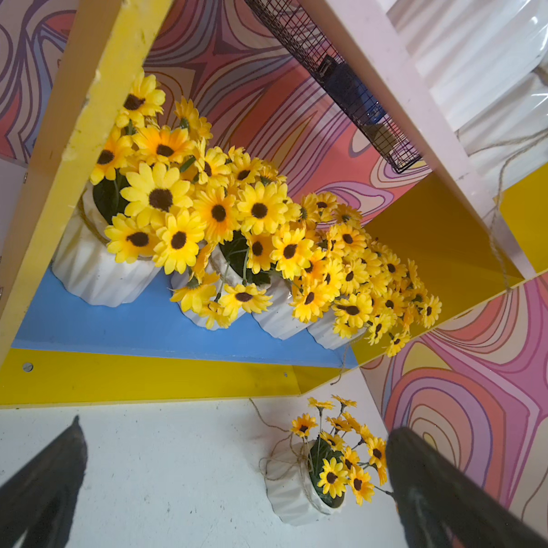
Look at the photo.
1. How far does the TCP still need to travel forward to reach the level of the blue board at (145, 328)? Use a full sentence.
Projected onto the approach axis, the distance from the fingertips to the blue board comes to 6.9 inches.
2. Left of the end effector or right of it, where's the blue board? Use a full sentence.
In this image, the blue board sits on the gripper's left.
